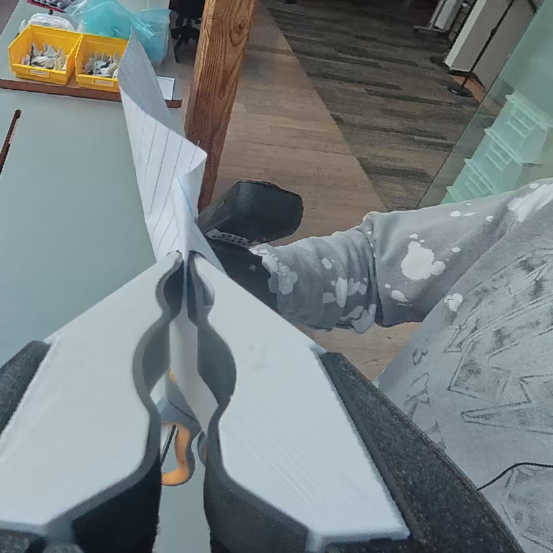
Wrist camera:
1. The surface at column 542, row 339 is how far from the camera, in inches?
16.4 inches.
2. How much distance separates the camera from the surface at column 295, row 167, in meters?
3.310 meters.
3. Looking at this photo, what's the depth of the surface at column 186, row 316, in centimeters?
14.7 centimeters.
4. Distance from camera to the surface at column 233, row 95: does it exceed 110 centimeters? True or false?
True.
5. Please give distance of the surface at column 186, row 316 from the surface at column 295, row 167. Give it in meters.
3.251 meters.
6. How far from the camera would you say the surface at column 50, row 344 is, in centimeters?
8.9 centimeters.
